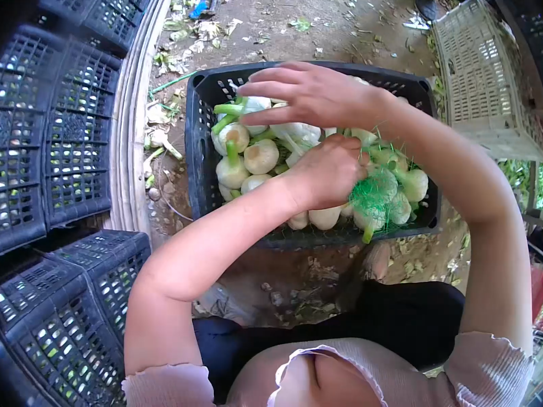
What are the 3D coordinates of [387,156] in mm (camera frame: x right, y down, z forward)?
(187, -78, 297)

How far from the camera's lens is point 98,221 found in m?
0.476

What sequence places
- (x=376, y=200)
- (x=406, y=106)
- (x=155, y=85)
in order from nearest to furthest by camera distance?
(x=406, y=106)
(x=376, y=200)
(x=155, y=85)

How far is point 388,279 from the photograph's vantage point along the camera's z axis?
0.567m

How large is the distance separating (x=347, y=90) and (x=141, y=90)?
0.500 metres

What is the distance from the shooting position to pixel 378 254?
507 millimetres

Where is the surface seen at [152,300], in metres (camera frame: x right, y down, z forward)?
(-0.115, 0.090, 0.162)

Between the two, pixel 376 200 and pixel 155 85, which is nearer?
pixel 376 200

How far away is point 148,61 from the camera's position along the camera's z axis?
395 millimetres

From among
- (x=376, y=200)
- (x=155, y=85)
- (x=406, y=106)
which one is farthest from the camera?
(x=155, y=85)

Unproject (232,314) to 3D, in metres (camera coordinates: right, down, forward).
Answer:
(-0.108, 0.298, 0.503)

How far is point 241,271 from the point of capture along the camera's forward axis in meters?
0.576

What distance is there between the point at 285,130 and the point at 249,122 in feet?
0.192

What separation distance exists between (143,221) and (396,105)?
0.572 m

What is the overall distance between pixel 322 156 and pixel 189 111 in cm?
21.9

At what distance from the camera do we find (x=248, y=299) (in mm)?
595

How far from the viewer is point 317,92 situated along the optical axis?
0.195 metres

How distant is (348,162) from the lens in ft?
0.689

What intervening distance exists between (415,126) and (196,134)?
0.989 ft

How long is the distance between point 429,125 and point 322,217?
0.204 metres

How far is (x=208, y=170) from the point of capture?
0.361 m

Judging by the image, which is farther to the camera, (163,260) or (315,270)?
(315,270)
